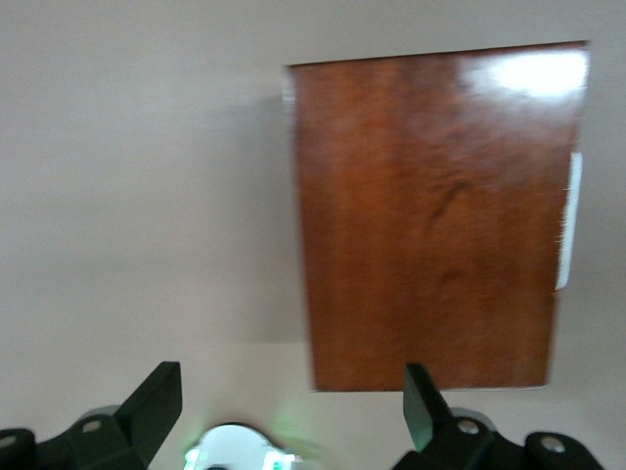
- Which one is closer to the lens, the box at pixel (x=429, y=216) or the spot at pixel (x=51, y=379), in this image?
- It's the box at pixel (x=429, y=216).
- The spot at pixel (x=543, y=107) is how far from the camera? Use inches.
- I'd estimate 13.0 inches.
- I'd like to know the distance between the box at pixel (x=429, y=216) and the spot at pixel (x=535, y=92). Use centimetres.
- 13.9 centimetres or so.
